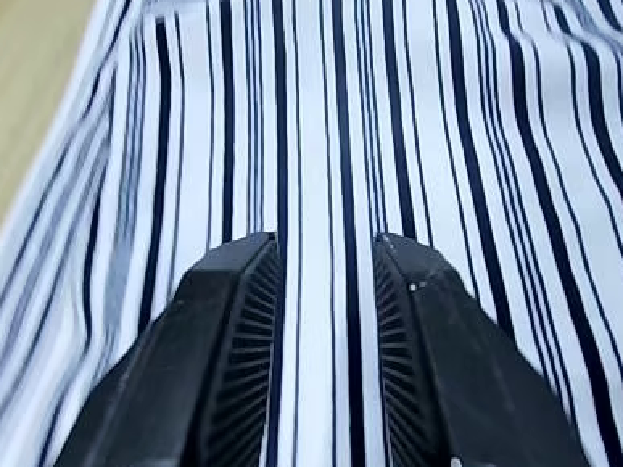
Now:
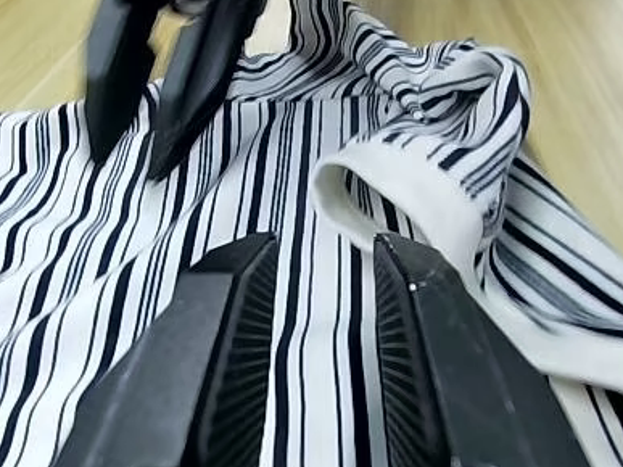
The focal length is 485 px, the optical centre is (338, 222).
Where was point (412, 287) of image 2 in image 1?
on the gripper
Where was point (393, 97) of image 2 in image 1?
moved
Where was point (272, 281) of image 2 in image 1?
on the gripper
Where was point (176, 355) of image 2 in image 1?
on the gripper
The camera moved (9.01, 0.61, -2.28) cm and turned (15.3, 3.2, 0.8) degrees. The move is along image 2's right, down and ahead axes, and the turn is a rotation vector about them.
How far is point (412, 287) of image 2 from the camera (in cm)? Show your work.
In image 1: it moves with the camera, so can't triangulate
Depth ~ 7.3 cm
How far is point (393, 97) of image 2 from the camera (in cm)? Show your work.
In image 1: it moved, so can't triangulate
Depth ~ 20.3 cm
